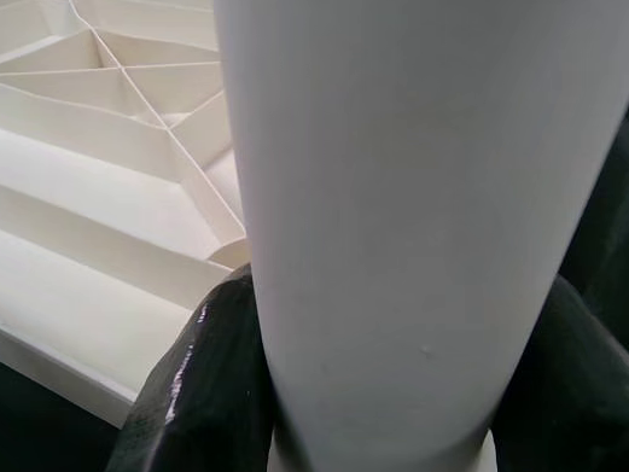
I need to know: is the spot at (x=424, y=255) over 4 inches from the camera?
nope

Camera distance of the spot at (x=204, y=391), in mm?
About 56 millimetres.

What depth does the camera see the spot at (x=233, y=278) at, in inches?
About 2.9 inches from the camera.

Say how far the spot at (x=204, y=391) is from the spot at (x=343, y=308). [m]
About 0.019 metres apart.

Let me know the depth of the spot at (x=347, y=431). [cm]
Estimated at 6.2 centimetres.

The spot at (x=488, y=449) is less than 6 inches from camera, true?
yep

